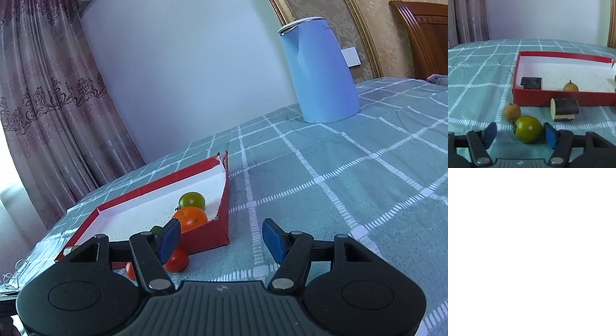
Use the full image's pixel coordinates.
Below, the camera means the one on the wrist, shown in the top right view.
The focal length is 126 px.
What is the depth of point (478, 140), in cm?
8.3
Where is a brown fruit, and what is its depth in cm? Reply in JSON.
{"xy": [512, 112], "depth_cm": 16.3}
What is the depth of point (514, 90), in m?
0.179
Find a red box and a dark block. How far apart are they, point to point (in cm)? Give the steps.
Red box: at (580, 97), depth ≈ 17.9 cm
Dark block: at (532, 83), depth ≈ 19.5 cm
Gap across the image ≈ 7.7 cm
Depth gap = 19.5 − 17.9 = 1.6 cm
Total distance = √(gap across the image² + depth gap²) = √(7.7² + 1.6²) = 7.9 cm
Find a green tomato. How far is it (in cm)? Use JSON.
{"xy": [528, 129], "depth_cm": 13.1}
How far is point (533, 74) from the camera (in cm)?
28.2
